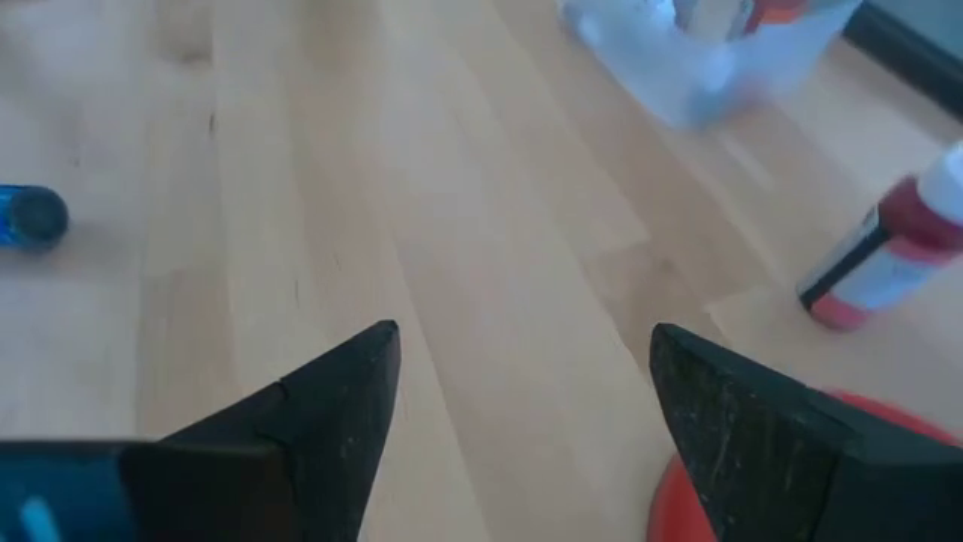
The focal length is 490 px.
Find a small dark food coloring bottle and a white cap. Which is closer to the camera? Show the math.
Small dark food coloring bottle: at (35, 217), depth ≈ 27.0 cm
White cap: at (941, 181), depth ≈ 17.7 cm
Depths: 17.7 < 27.0
Closer to the camera: white cap
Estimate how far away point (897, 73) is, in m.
0.35
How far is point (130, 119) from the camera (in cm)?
34.5
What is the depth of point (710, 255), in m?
0.27
